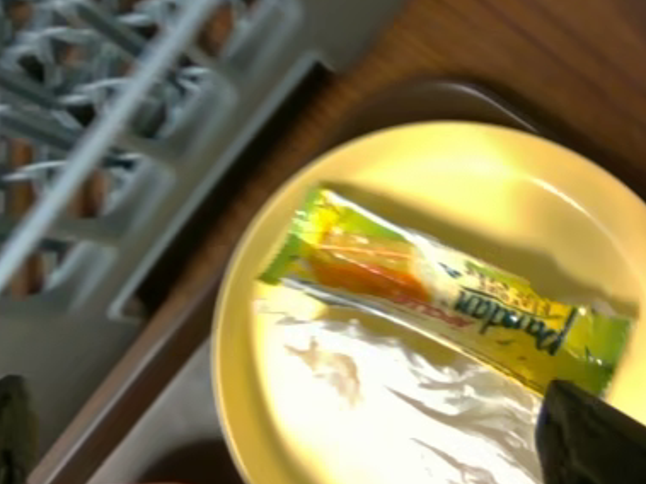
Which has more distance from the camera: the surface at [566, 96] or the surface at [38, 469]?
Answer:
The surface at [38, 469] is farther.
